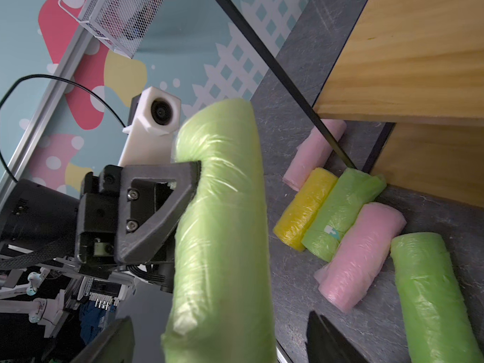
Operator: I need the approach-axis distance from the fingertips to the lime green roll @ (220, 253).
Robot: 1.5 centimetres.
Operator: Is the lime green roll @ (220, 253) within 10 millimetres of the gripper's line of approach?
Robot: No.
